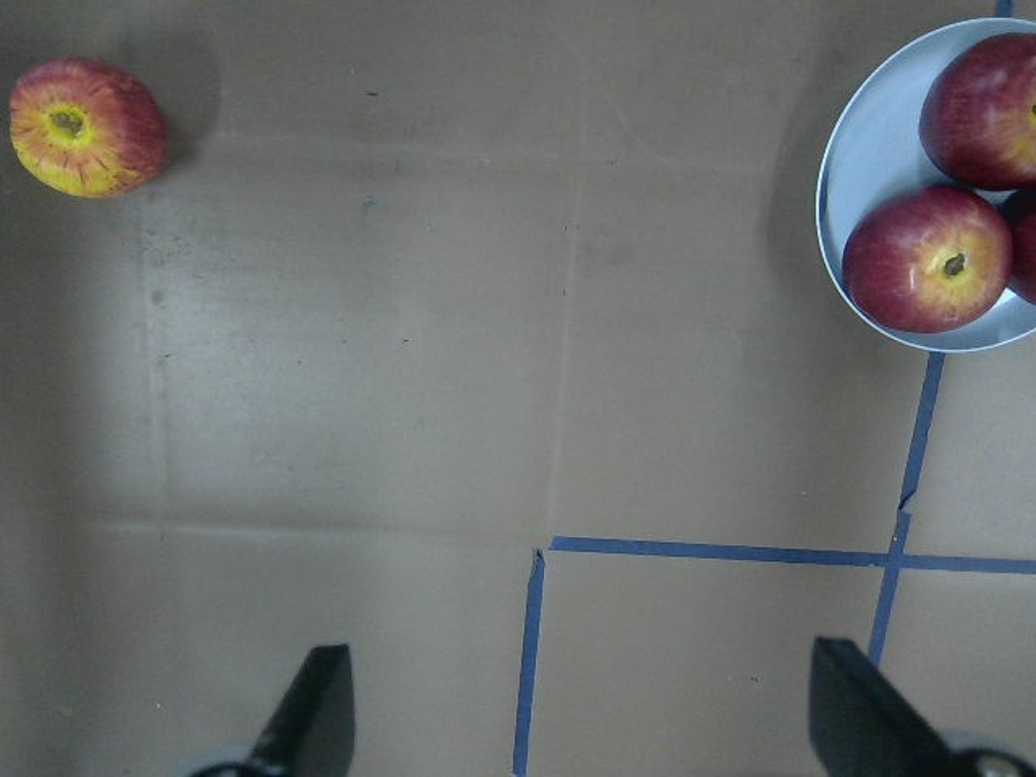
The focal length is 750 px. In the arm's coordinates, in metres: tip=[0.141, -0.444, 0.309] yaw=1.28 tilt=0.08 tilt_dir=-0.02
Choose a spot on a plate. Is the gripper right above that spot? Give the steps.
Plate: at (876, 161)
Where the gripper would land: (533, 394)
Offset right in the image ≈ 0.198 m
Offset up in the image ≈ 0.134 m
Image right, in the arm's axes = (cos(yaw), sin(yaw)) = (cos(1.28), sin(1.28)) = (0.287, 0.958)
Image up, in the arm's axes = (-sin(yaw), cos(yaw)) = (-0.958, 0.287)
Move = offset right × image right + offset up × image up = 0.198 × (0.287, 0.958) + 0.134 × (-0.958, 0.287) = (-0.072, 0.228) m
Target = tip + move = (0.141, -0.444) + (-0.072, 0.228) = (0.069, -0.216) m
Length of the move = √((-0.072)² + 0.228²) = 0.239 m
Lined up (within 0.02 m)? 0.239 ≥ 0.02, so no
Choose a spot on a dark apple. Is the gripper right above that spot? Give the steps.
Dark apple: at (926, 259)
Where the gripper would land: (533, 394)
Offset right in the image ≈ 0.199 m
Offset up in the image ≈ 0.079 m
Image right, in the arm's axes = (cos(yaw), sin(yaw)) = (cos(1.28), sin(1.28)) = (0.287, 0.958)
Image up, in the arm's axes = (-sin(yaw), cos(yaw)) = (-0.958, 0.287)
Move = offset right × image right + offset up × image up = 0.199 × (0.287, 0.958) + 0.079 × (-0.958, 0.287) = (-0.019, 0.213) m
Target = tip + move = (0.141, -0.444) + (-0.019, 0.213) = (0.122, -0.231) m
Length of the move = √((-0.019)² + 0.213²) = 0.214 m
Lined up (within 0.02 m)? 0.214 ≥ 0.02, so no
